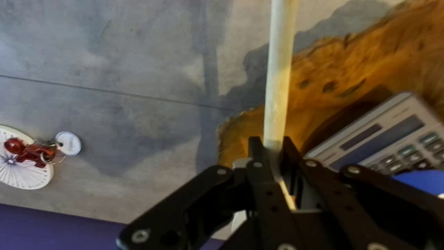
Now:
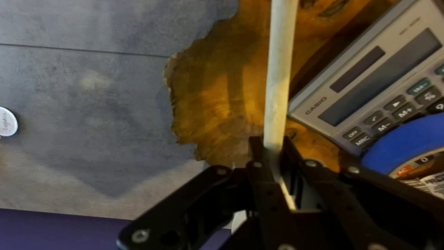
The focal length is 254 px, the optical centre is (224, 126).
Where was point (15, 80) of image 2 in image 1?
[86, 114]
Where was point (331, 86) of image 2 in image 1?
[340, 146]
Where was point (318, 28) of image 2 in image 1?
[334, 103]
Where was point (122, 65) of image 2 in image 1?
[175, 110]
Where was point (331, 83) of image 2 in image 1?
[340, 145]
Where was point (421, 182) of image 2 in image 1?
hidden
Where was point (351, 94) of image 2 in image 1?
[355, 152]
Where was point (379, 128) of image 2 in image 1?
hidden
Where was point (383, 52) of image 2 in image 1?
[380, 128]
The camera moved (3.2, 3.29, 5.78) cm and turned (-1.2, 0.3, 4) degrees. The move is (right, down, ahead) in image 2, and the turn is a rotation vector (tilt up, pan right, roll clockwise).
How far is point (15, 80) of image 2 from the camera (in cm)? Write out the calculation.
Match in image 1: (86, 114)
Lens distortion: small
With the camera's turn undone = (86, 114) rotated by (1.2, -0.3, -4) degrees = (83, 118)
Disparity in x = 83 − 15 = 68 px
Pixels from centre = 83 − 224 = -141 px
Depth = (focal length × move right − pixels from centre × move ahead) / disparity = (254 × 3.2 − (-141) × 5.78) / 68 = (812.8 − (-814.98)) / 68 = 1627.78 / 68 = 23.9 cm
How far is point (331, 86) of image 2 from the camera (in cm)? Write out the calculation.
Match in image 1: (340, 146)
Lens distortion: small
With the camera's turn undone = (340, 146) rotated by (1.2, -0.3, -4) degrees = (339, 133)
Disparity in y = 133 − 86 = 47 px
Pixels from centre = 133 − 126 = 7 px
Depth = (focal length × move down − pixels from centre × move ahead) / disparity = (254 × 3.29 − 7 × 5.78) / 47 = (835.66 − 40.46) / 47 = 795.2 / 47 = 16.9 cm
